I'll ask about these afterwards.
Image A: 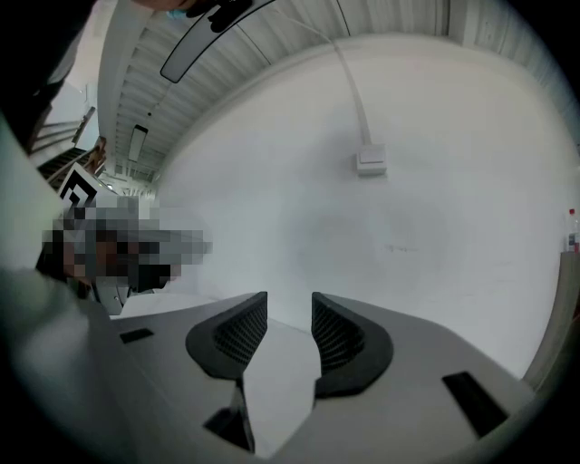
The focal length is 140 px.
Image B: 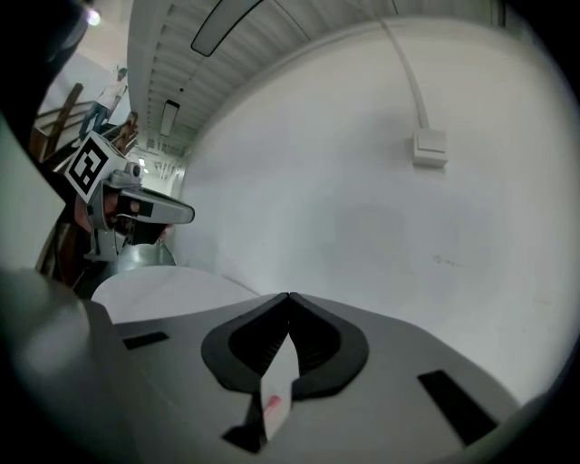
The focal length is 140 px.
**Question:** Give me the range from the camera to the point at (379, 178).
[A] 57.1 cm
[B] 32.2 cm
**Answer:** B

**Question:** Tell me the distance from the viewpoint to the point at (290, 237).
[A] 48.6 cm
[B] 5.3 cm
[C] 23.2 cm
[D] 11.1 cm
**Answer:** A

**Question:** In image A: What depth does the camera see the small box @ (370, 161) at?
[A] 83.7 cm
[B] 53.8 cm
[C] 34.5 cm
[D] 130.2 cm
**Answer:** C

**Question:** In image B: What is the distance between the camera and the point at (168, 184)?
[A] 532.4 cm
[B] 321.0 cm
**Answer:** B

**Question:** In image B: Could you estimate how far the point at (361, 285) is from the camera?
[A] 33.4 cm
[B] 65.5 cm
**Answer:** A

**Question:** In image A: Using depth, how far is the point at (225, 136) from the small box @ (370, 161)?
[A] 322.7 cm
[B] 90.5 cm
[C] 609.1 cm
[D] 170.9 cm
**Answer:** B

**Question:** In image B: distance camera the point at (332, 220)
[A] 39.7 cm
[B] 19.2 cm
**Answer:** A

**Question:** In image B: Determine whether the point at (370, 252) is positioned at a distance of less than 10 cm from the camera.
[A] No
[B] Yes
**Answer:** A

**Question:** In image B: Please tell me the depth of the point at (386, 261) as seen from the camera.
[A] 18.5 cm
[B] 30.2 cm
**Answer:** B

